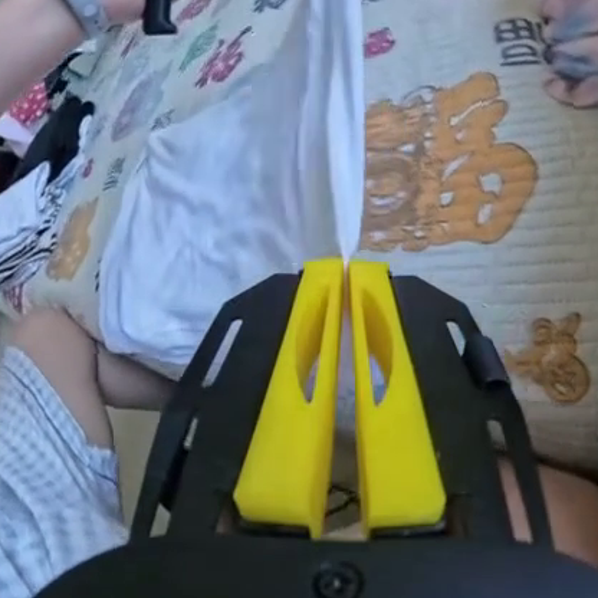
**Which is further into the scene, pixel <562, 29> or pixel <167, 309>?**
Pixel <167, 309>

**Which is further into the scene, pixel <79, 427> or pixel <525, 574>?**
Pixel <79, 427>

**Which is further into the scene, pixel <561, 163> or pixel <206, 266>?**
Pixel <206, 266>

